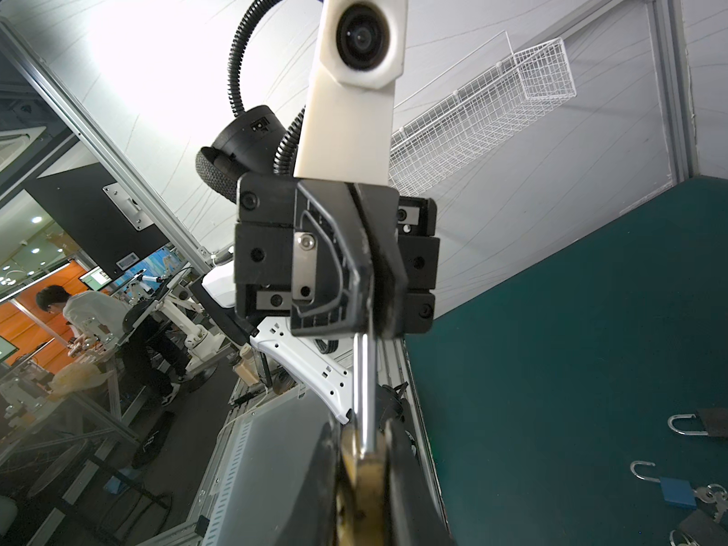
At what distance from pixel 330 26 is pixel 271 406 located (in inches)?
35.06

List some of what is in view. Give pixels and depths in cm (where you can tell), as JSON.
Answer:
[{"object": "blue padlock", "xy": [674, 492], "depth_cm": 33.5}, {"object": "black padlock", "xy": [713, 423], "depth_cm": 35.5}, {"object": "dark padlock", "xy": [703, 530]}, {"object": "brass padlock", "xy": [364, 487], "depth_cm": 7.1}]

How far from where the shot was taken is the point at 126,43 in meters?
0.539

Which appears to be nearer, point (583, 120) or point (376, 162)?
point (376, 162)

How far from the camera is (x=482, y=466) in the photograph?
1.524 ft

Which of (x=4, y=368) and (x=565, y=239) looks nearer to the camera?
(x=565, y=239)

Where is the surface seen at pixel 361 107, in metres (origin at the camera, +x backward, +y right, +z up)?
(-0.139, -0.001, 0.071)

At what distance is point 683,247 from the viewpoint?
1.792 ft

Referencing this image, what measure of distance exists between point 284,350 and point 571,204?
686 mm

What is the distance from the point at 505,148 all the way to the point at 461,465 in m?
0.568

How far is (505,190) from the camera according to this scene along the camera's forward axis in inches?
26.87

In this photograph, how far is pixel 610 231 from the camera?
0.668 m

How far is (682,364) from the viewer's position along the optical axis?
0.422 m

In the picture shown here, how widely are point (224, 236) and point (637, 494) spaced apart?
779mm

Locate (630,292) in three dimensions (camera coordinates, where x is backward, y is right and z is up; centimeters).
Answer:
(-53.9, 46.5, -3.1)

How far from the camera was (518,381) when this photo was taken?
0.530 meters

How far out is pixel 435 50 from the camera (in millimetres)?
566

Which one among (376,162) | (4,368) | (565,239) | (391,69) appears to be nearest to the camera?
(391,69)
